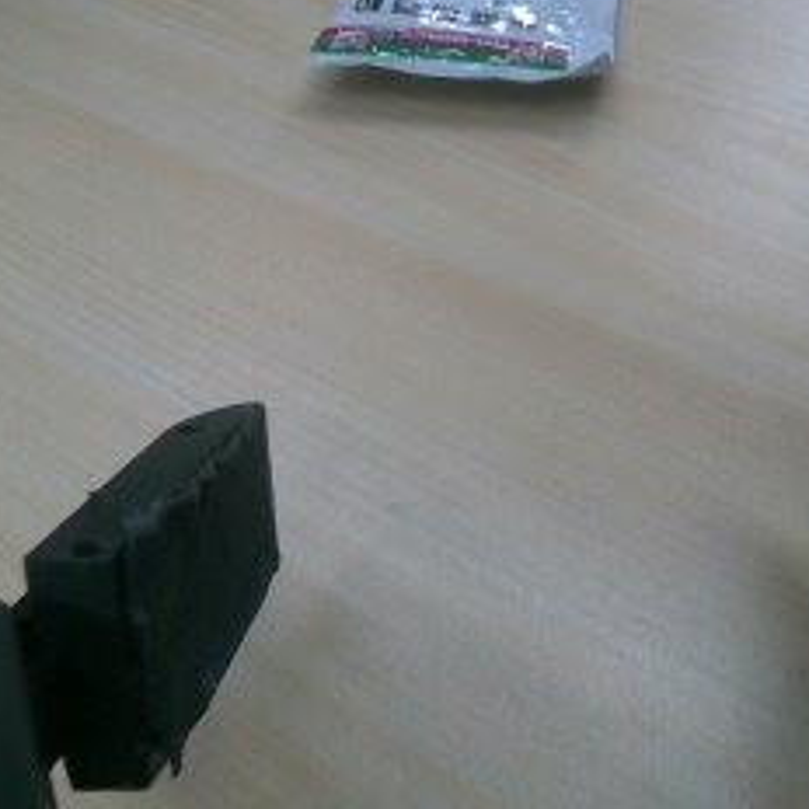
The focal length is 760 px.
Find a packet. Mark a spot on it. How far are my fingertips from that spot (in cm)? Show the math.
Where the fingertips would meet: at (546, 434), depth ≈ 11.2 cm
Packet: at (475, 22), depth ≈ 17.5 cm
Forward = object depth - fingertip depth = 17.5 - 11.2 = 6.3 cm
Right of the fingertips ≈ -1.1 cm
Down from the fingertips ≈ -9.1 cm
Distance = sqrt(forward^2 + right^2 + down^2) = sqrt(6.3^2 + (-1.1)^2 + (-9.1)^2) = 11.1 cm
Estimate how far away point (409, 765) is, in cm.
10.0
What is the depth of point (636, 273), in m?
0.146
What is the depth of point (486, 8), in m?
0.179
